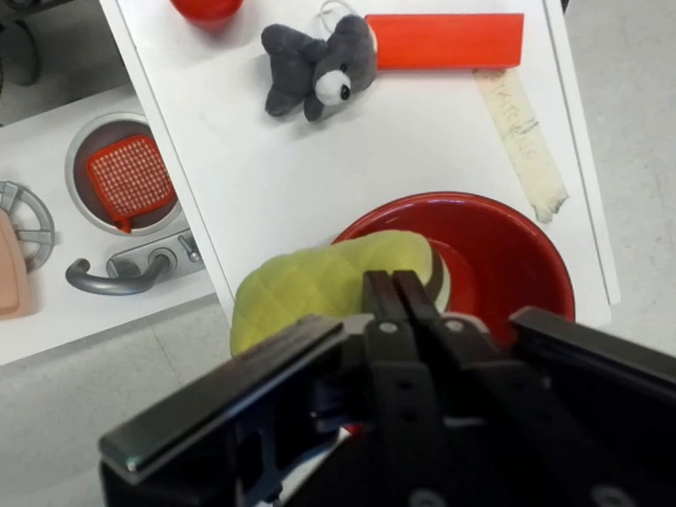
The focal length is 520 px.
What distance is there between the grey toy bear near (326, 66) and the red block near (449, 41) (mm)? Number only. 80
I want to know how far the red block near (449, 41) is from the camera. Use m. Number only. 0.302
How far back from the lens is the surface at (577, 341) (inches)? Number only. 4.8
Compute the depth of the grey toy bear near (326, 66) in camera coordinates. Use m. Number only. 0.272
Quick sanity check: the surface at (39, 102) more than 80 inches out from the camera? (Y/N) N.
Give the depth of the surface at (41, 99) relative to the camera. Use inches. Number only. 39.5
